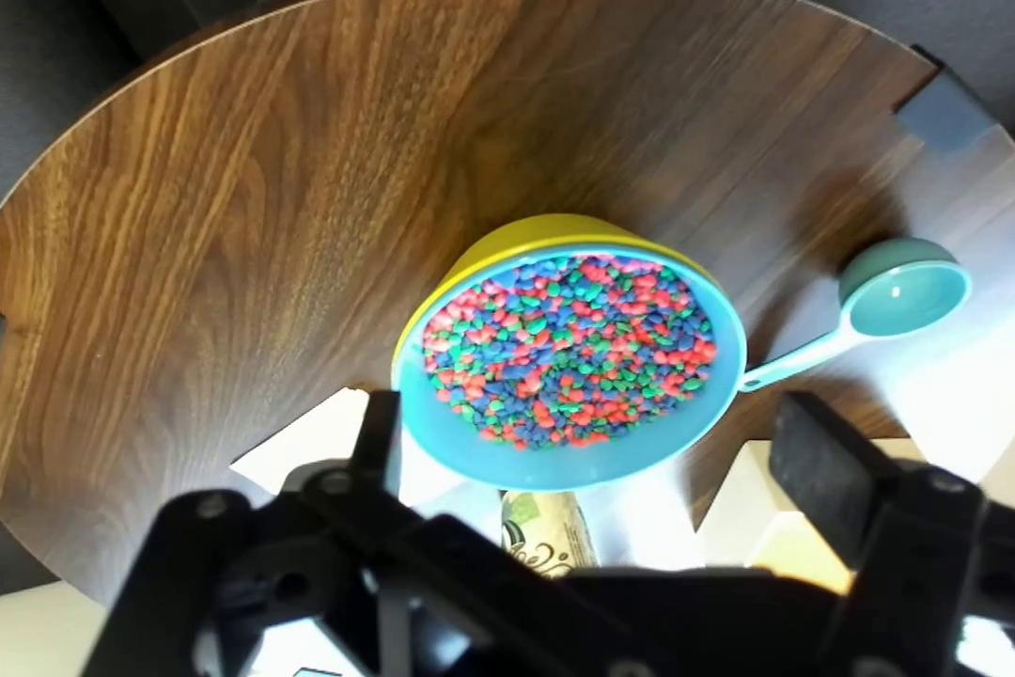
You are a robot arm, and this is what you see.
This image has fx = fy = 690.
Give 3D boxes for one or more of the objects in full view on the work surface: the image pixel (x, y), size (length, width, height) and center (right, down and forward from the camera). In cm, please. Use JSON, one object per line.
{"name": "yellow bowl", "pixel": [532, 234], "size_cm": [14.1, 3.0, 6.0], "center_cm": [1.1, -5.3, 33.4]}

